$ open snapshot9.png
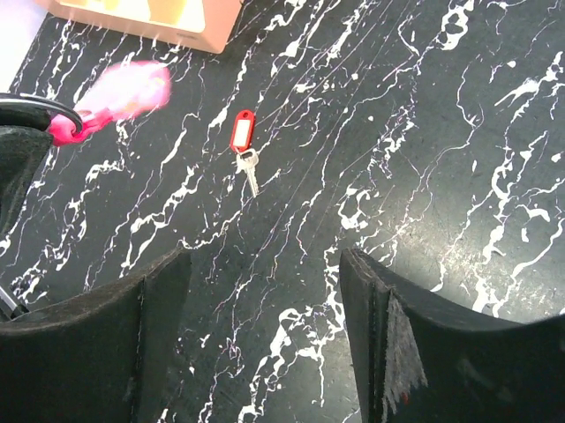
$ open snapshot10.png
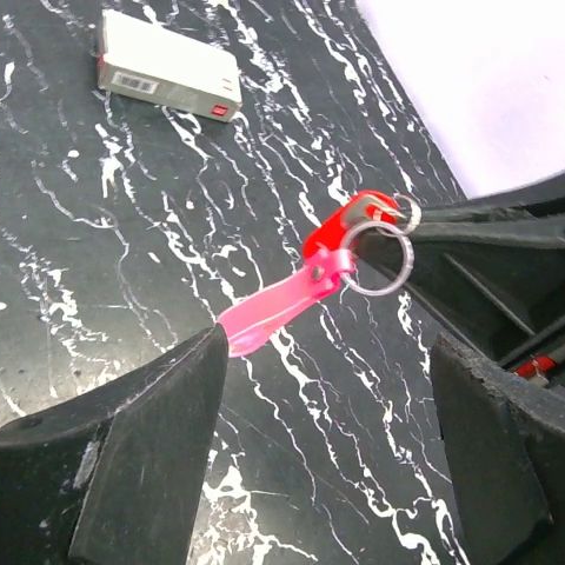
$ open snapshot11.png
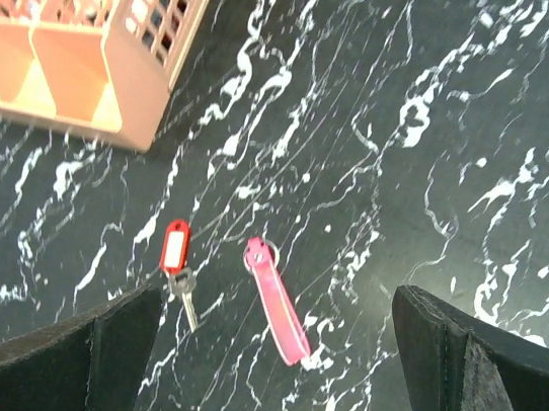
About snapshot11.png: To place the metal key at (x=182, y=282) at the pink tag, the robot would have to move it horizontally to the right in the image.
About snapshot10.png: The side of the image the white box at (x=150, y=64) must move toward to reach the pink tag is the right.
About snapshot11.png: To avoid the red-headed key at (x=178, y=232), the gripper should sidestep right.
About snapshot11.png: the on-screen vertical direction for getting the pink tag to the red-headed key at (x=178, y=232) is up
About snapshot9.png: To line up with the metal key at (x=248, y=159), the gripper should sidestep left.
